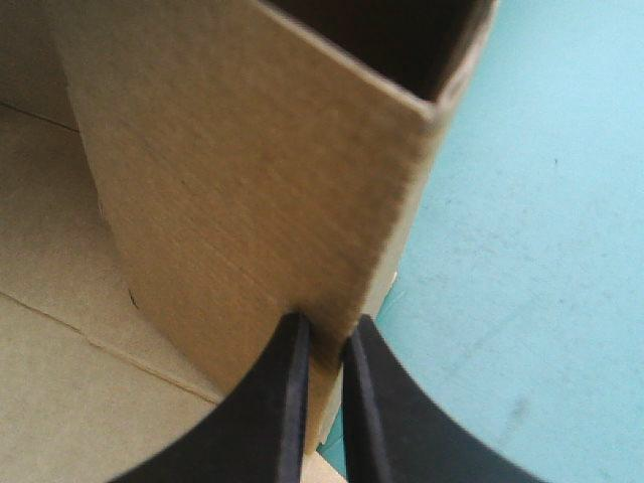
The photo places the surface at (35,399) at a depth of 22.2cm.
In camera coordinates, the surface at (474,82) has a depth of 33.3cm.
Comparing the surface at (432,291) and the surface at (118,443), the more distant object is the surface at (432,291).
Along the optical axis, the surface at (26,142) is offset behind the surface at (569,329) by 5.5cm.
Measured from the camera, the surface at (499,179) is 29.2cm away.
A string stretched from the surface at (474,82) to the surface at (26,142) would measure 28.4cm.
